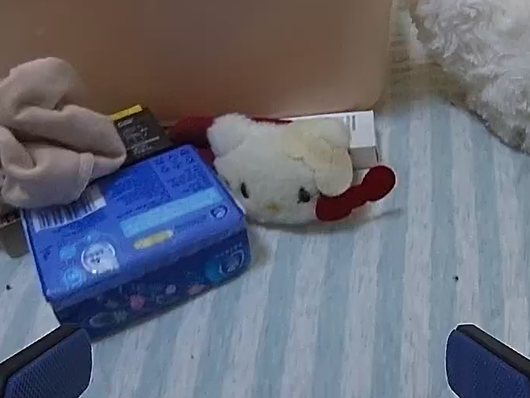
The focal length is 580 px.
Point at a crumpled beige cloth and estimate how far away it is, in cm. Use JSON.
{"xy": [25, 135], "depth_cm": 24.0}
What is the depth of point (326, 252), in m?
0.270
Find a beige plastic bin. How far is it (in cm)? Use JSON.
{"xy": [187, 3], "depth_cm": 26.9}
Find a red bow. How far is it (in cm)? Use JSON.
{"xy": [339, 205], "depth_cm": 26.8}
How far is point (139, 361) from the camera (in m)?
0.237
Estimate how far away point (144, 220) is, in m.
0.244
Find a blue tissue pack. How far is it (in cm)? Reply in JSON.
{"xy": [142, 235], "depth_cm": 23.9}
